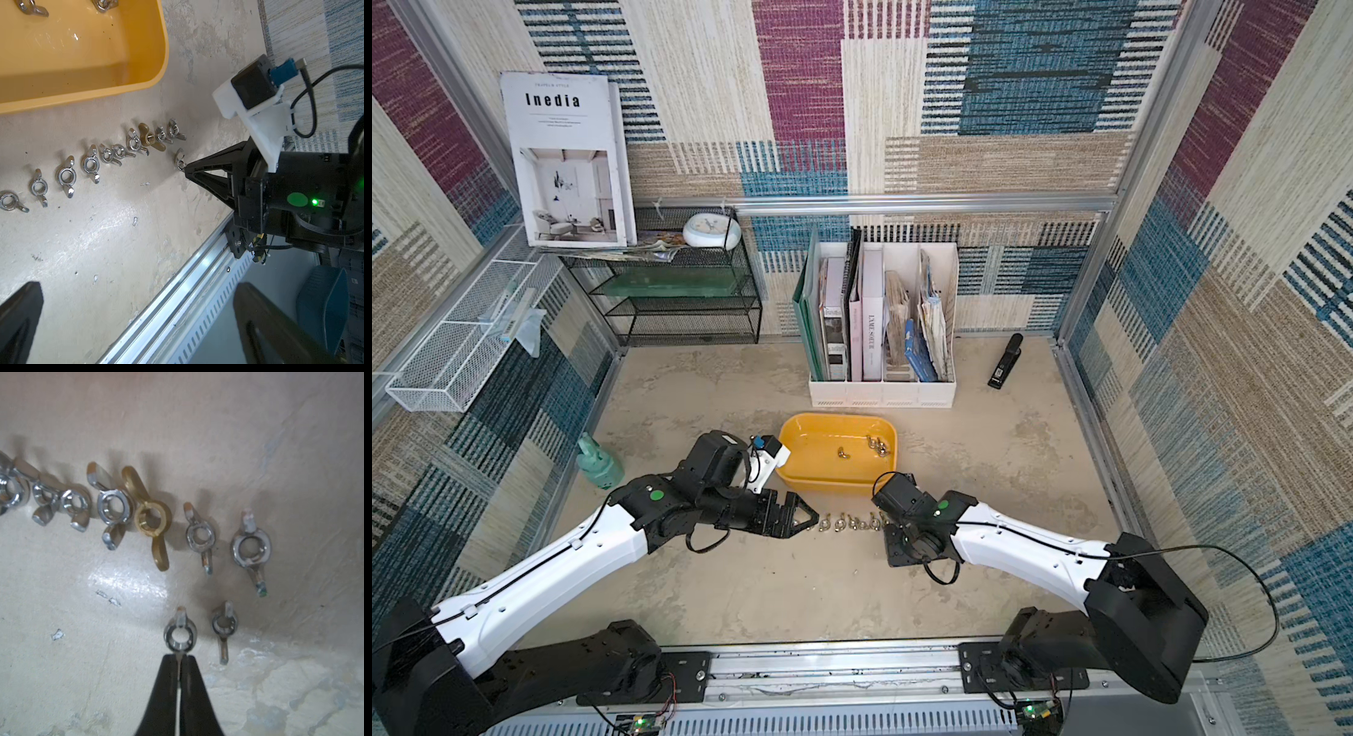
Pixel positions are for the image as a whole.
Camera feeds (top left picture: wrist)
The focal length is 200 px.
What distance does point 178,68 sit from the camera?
0.324 m

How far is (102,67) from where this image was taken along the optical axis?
0.736 ft

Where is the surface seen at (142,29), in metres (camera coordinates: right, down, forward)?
(-0.047, -0.169, 0.231)

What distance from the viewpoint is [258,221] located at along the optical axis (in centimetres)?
23.8

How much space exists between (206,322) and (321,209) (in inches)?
10.57

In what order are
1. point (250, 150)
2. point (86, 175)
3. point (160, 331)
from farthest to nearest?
point (160, 331), point (250, 150), point (86, 175)

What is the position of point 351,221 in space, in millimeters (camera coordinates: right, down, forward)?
(141, 31, 209)

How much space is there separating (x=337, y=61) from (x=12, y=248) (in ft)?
2.331

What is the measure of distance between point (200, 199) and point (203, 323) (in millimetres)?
197

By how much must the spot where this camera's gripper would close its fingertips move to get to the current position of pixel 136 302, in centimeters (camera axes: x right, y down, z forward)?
(-4.3, 10.2, 17.5)

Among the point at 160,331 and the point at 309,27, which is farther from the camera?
the point at 309,27

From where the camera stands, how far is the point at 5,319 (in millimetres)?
58

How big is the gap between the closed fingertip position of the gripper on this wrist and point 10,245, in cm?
15.3

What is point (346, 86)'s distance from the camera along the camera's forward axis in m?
0.562

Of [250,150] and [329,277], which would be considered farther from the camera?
[329,277]

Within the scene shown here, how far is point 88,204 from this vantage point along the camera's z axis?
21.7 centimetres

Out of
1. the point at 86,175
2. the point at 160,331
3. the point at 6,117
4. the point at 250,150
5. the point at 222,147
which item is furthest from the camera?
the point at 222,147

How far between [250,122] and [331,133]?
53.0cm

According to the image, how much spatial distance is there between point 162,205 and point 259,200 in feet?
0.430

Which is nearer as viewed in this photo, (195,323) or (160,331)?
(160,331)

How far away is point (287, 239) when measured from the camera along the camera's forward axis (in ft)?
1.437

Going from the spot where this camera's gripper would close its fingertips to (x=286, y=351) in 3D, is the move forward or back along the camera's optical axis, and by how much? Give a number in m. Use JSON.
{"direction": "back", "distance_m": 0.017}

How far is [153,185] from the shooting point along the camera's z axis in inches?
11.30

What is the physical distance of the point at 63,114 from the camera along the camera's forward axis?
0.643ft

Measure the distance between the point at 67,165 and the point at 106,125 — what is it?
70mm

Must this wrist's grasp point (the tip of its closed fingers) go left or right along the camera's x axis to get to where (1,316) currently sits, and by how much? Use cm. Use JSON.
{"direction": "left", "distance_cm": 4.1}

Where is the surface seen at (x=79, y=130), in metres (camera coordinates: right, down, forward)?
(-0.115, -0.054, 0.209)
